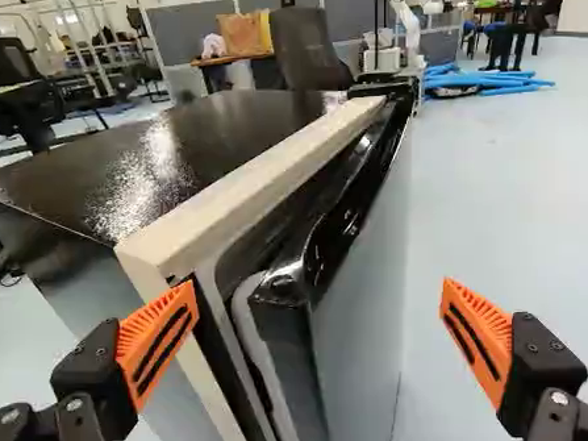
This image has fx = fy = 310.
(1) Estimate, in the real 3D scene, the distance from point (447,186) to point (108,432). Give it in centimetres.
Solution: about 200.8 cm
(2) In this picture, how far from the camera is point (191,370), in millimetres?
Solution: about 287 mm
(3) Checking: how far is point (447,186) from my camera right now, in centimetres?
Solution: about 183.0 cm
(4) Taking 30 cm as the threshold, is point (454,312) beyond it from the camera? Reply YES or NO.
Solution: NO
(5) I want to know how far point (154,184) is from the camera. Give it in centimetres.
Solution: about 29.9 cm
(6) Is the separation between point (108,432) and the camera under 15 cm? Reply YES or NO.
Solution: YES
